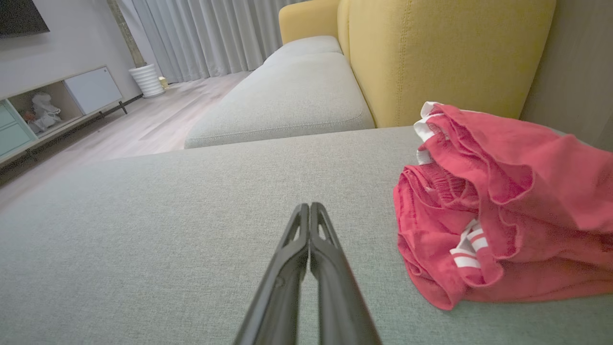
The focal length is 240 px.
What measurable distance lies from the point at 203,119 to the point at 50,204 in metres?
0.437

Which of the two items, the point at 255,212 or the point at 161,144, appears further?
the point at 161,144

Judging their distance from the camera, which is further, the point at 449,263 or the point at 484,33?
the point at 484,33

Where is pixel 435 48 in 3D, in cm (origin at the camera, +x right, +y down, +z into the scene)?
(25.0, -27.9, 44.8)

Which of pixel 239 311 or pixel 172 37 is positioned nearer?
pixel 239 311

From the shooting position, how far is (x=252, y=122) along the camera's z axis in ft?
2.145

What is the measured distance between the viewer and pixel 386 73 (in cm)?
54.0

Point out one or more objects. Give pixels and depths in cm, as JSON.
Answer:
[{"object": "low cabinet", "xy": [58, 105], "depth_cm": 202.1}, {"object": "white ribbed pot", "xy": [149, 79], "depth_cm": 298.0}]

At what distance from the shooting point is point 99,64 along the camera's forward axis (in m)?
2.571

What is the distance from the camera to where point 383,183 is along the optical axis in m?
0.294

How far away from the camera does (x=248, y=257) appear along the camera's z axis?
0.237m

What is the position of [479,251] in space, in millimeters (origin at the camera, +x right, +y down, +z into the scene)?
(128, 45, 172)

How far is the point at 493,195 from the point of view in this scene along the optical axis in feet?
0.501

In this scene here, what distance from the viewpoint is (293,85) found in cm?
81.7

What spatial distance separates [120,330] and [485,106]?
27.74 inches

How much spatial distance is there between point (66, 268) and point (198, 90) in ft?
10.404

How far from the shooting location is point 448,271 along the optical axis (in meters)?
0.187

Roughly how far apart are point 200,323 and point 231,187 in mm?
181
